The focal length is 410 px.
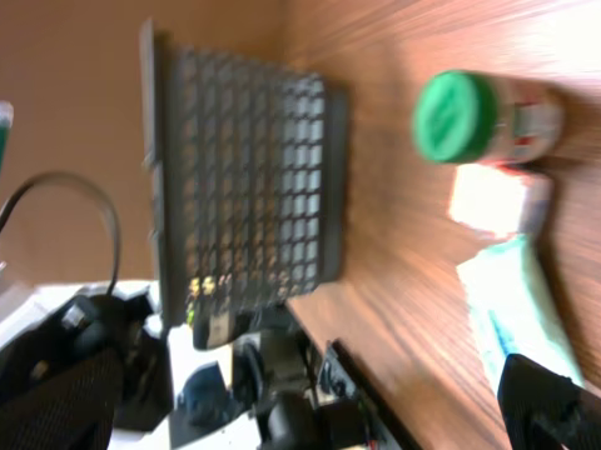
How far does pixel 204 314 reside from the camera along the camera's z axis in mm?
568

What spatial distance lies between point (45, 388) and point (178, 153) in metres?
0.46

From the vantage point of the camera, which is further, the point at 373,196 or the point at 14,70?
the point at 14,70

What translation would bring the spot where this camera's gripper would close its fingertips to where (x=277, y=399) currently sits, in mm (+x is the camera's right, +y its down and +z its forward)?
(-31, 185, 416)

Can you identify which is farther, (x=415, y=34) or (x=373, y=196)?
(x=373, y=196)

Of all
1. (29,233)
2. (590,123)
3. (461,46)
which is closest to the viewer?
(590,123)

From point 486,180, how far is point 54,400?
1.064 ft

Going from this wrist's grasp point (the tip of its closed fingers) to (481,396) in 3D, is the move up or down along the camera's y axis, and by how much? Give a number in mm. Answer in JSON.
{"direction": "down", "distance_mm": 128}

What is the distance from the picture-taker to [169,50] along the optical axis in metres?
0.49

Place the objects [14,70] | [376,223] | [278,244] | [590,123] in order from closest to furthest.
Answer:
[590,123] → [376,223] → [278,244] → [14,70]

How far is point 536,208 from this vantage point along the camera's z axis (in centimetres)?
29.9

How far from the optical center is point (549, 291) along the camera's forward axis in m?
0.30

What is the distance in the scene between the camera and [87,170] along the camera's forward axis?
84.3 cm

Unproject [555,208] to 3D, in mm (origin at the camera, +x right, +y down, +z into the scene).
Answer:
(191, -13, 298)

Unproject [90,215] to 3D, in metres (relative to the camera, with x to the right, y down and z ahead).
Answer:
(-0.451, -0.020, 0.882)

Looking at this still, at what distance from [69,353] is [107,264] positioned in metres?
0.74

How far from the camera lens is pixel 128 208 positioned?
2.921ft

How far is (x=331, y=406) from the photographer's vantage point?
20.69 inches

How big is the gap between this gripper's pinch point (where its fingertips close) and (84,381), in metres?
0.05

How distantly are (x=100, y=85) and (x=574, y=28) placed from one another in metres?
0.80

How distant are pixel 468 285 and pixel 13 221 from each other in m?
0.89

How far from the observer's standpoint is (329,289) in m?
0.69

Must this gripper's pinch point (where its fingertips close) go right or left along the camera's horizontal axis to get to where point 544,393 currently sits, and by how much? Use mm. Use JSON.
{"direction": "right", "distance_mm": 44}

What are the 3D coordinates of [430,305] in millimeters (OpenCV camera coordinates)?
(143, 89, 443)

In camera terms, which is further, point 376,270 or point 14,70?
point 14,70

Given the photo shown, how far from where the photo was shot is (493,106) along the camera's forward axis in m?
0.27

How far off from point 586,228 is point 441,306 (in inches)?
7.02
